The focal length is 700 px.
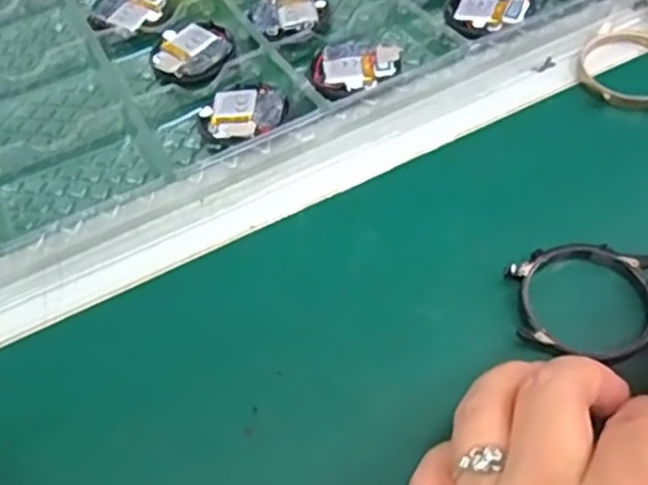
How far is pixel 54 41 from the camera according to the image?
0.37 meters

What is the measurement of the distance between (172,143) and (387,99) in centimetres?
9.8

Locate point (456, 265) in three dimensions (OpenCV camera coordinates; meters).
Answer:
(0.051, 0.009, 0.268)

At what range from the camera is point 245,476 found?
0.23m

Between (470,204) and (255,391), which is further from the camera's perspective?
(470,204)

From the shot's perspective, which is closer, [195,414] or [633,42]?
[195,414]

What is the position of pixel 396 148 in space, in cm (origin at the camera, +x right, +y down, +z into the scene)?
(3.2, -4.1, 30.4)

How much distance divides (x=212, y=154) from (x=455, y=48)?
0.12 metres

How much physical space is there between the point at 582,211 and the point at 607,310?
0.05 m

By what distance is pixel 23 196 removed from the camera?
0.30 metres

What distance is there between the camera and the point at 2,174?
311mm

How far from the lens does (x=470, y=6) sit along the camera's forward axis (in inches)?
13.51

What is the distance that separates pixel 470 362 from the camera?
244 millimetres

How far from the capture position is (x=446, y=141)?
30.5 cm

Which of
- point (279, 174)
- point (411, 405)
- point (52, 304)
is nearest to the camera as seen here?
point (411, 405)

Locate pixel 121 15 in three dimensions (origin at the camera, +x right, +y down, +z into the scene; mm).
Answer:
(-107, -121, 373)

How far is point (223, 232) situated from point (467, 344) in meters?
0.11

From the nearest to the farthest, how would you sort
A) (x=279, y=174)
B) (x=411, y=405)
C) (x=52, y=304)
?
1. (x=411, y=405)
2. (x=52, y=304)
3. (x=279, y=174)

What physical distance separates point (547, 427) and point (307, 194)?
0.474ft

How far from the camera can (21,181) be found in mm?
308

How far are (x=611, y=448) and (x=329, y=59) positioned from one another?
219 mm

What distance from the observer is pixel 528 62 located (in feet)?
1.07

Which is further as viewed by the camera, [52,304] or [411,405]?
[52,304]
